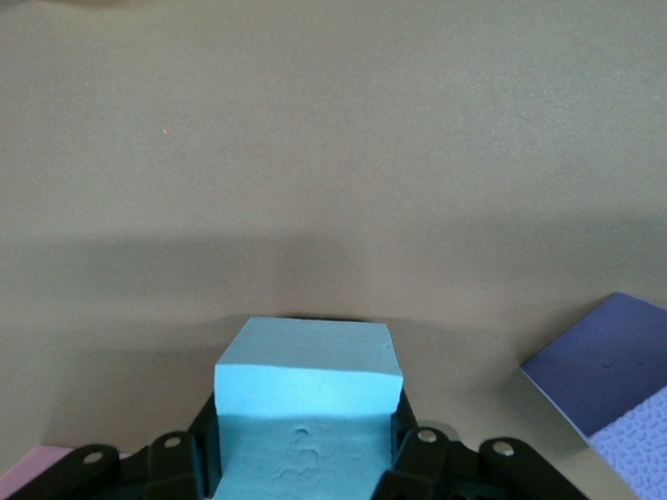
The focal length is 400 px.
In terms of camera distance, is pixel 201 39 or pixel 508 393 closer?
pixel 201 39

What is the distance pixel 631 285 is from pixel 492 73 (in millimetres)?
120

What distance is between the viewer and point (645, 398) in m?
0.141

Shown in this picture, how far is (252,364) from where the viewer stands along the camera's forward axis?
4.90 inches

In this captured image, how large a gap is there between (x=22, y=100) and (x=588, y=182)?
10.50 inches

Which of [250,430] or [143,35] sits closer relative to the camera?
[250,430]

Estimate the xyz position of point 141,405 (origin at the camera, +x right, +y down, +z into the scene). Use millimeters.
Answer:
(-102, 81, 210)

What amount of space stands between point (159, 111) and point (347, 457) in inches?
6.56

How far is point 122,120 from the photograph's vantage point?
187 mm

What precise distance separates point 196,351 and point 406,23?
18.5 centimetres

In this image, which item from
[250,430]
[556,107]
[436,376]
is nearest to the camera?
[250,430]

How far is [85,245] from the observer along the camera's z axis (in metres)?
0.198

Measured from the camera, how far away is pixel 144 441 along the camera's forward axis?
21.3 cm

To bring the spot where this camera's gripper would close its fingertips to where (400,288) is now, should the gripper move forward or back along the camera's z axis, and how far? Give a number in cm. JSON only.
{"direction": "forward", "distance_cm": 3.2}

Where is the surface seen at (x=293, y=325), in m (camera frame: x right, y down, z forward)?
(-0.018, 0.031, 0.169)

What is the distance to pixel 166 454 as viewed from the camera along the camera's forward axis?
0.349ft

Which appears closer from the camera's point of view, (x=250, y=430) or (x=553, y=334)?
(x=250, y=430)

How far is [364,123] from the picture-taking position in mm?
184

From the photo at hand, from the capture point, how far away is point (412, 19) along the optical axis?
17.6cm

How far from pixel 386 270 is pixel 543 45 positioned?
4.80 inches

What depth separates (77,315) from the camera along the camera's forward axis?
203mm

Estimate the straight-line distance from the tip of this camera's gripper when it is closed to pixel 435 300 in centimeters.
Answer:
7.6

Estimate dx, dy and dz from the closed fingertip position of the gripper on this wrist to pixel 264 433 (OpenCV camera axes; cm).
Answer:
(-1.2, -0.3, -3.8)

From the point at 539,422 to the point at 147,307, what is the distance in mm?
207

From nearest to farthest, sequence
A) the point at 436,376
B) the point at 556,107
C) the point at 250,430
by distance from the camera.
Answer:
the point at 250,430 < the point at 556,107 < the point at 436,376

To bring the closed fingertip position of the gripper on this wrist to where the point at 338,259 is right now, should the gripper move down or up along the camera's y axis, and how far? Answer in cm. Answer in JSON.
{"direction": "up", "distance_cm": 5.6}

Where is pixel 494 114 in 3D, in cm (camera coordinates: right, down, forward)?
(7.2, -6.2, 18.1)
